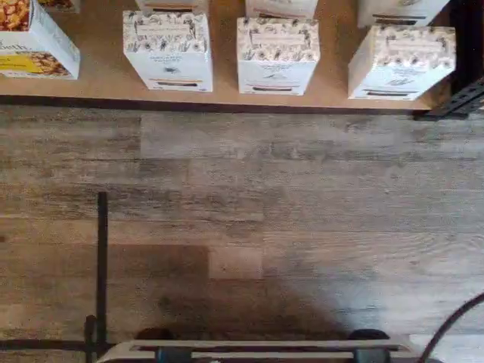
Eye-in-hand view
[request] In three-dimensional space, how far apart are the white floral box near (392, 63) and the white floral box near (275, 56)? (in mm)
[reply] 171 mm
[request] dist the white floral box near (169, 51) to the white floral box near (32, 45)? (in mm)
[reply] 216 mm
